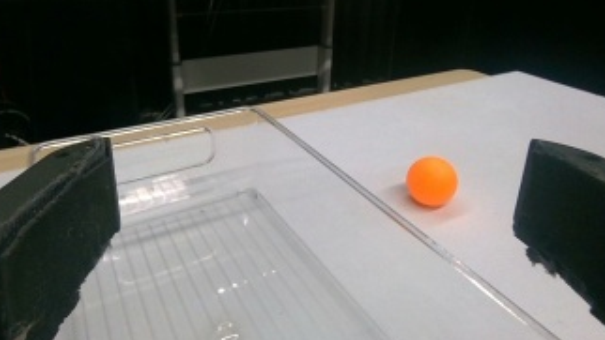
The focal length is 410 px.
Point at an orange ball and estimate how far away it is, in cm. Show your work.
Pixel: (431, 173)
Edges: (406, 181), (457, 181)
Span in the image = 457 − 406 = 51 px
Actual span ≈ 4.0 cm
Depth = focal length × actual span ÷ span in the image = 410 × 4.0 ÷ 51 = 32.2 cm
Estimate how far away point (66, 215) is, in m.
0.068
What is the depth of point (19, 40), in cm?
133.1
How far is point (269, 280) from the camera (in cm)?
26.5
